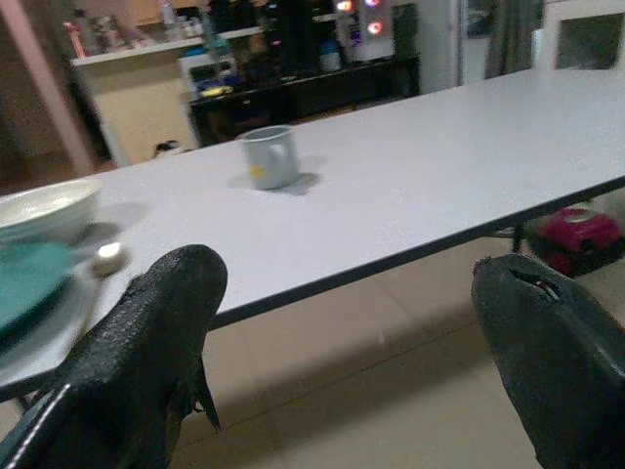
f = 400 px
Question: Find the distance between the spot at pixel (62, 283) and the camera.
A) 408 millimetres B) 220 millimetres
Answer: A

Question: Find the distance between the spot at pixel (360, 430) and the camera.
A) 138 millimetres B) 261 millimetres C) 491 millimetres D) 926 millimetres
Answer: D

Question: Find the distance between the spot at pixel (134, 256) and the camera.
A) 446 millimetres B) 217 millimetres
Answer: A

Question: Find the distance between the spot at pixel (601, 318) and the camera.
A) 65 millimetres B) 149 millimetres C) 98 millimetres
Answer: A

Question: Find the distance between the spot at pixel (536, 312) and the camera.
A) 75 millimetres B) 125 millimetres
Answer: A

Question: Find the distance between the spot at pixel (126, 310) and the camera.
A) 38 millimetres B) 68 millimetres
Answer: B

